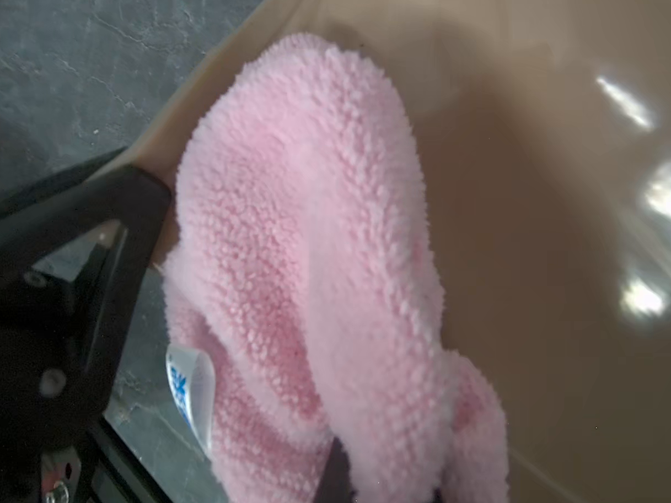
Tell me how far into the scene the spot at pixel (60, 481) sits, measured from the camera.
264 millimetres

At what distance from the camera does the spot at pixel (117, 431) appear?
249 millimetres

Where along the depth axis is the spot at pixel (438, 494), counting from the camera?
61 millimetres

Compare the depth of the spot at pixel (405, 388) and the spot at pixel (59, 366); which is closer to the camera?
the spot at pixel (405, 388)

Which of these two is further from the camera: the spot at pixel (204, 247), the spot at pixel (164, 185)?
the spot at pixel (164, 185)

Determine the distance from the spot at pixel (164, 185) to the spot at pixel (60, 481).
243 millimetres

